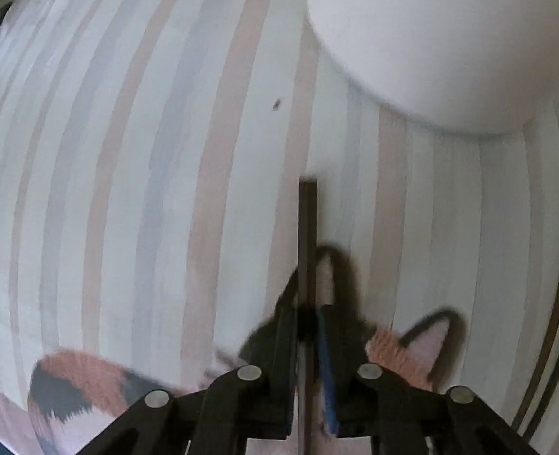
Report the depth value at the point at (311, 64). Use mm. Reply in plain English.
In camera coordinates, the point at (311, 64) has a depth of 134 mm.
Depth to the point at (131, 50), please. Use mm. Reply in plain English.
The distance between the lens and the point at (131, 50) is 138 mm.
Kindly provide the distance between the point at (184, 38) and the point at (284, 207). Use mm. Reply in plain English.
The Euclidean distance from the point at (184, 38) to the point at (284, 207) measures 115 mm.
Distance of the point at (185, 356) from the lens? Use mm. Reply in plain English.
The point at (185, 356) appears at a camera distance of 122 mm.
